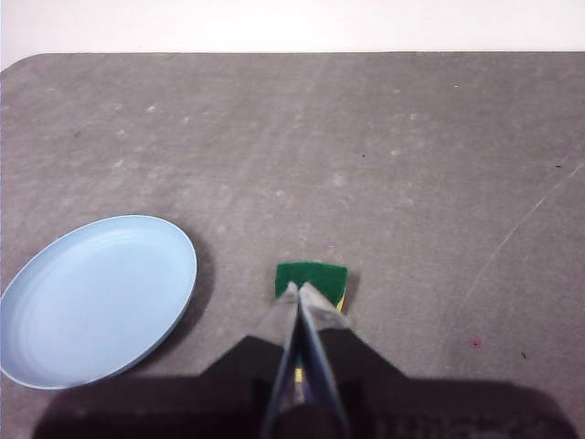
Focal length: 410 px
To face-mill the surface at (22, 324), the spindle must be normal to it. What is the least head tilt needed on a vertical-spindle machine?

About 24°.

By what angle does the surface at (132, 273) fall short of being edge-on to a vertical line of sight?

About 89°.

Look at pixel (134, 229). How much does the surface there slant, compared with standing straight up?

About 49°.

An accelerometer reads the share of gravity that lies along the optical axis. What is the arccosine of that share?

About 44°.

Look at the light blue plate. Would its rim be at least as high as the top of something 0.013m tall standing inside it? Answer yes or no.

Yes.

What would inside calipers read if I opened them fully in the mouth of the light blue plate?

About 0.182m.

